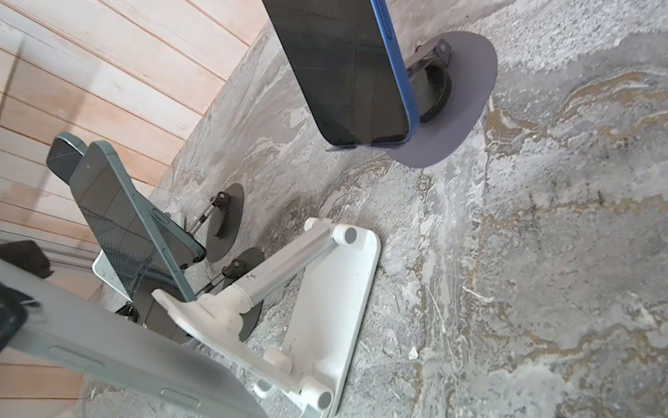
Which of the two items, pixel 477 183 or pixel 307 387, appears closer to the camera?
pixel 477 183

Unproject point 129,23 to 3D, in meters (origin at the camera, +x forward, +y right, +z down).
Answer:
(0.538, -0.265, -0.228)

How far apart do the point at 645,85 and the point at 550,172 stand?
1.82 inches

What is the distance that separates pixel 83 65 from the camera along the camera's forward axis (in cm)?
57.9

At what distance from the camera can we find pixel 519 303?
6.00 inches

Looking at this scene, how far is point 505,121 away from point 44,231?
95.3cm

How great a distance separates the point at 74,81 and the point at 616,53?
67.4cm

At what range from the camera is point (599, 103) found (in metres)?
0.150

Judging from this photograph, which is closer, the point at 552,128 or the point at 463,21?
the point at 552,128

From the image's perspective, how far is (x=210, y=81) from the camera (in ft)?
1.980

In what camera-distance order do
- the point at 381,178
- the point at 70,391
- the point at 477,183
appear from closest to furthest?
the point at 477,183 → the point at 381,178 → the point at 70,391

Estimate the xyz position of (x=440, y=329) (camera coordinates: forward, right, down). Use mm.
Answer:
(179, 53, 56)

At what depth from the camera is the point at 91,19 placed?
534mm

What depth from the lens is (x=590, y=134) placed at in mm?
150

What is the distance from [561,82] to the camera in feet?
0.548

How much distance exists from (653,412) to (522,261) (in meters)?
0.065

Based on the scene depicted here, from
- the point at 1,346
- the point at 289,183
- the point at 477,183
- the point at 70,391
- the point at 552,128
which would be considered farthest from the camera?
the point at 70,391

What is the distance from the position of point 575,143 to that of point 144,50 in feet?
1.899

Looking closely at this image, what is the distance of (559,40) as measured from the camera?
17.5 centimetres

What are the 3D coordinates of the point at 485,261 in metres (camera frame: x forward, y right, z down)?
(0.171, 0.072, 0.023)

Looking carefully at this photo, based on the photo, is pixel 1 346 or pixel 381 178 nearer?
pixel 1 346

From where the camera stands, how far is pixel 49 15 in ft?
1.731

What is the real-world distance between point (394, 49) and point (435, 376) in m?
0.140
